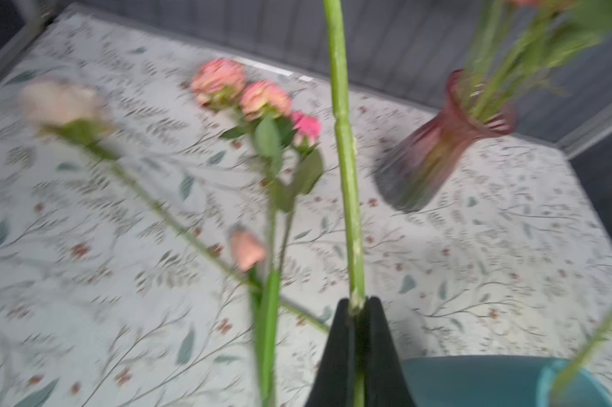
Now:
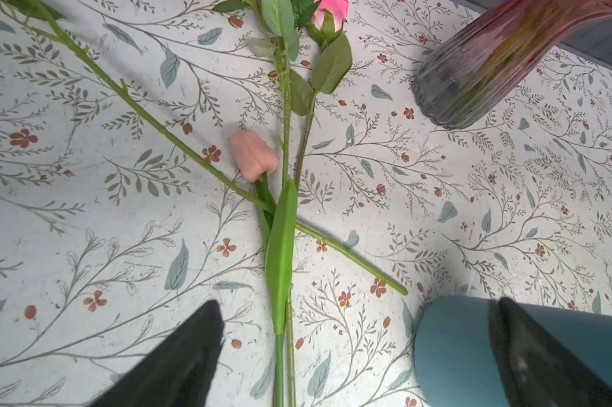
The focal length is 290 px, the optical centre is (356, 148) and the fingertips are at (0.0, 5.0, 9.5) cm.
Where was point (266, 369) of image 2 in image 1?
out of view
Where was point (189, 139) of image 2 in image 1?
[199, 239]
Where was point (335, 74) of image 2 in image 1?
[311, 179]
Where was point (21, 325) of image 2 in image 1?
[69, 398]
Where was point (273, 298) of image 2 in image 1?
[260, 370]
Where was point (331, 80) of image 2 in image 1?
[308, 183]
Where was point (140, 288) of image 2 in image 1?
[156, 364]
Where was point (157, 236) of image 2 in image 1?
[172, 321]
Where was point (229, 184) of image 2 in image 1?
[228, 274]
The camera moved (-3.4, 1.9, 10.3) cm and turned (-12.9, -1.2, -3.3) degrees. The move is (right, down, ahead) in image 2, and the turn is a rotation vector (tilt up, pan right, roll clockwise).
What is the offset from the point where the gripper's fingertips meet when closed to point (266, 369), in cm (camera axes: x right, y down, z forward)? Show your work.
Same point in image 1: out of view, so can't triangulate
Estimated depth: about 22.7 cm
Right of the camera: about -7.1 cm
Down from the camera: about 16.2 cm
Offset = (right, down, depth) - fingertips = (-7.1, 16.2, 22.7) - (0.0, 5.0, 9.5) = (-7.1, 11.2, 13.2) cm
Between the fingers? no
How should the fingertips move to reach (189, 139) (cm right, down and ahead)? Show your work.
Same point in image 1: (199, 239)
Lens distortion: small, but non-square pixels can throw off triangulation
Estimated depth: about 26.4 cm
Right of the camera = (x - centre x) * depth / focal length = (189 - 356) * 26.4 / 290 = -15.2 cm
Down from the camera = (y - centre y) * depth / focal length = (139 - 148) * 26.4 / 290 = -0.8 cm
Offset = (right, down, depth) - fingertips = (-15.2, -0.8, 26.4) - (0.0, 5.0, 9.5) = (-15.2, -5.8, 16.9) cm
Between the fingers? no
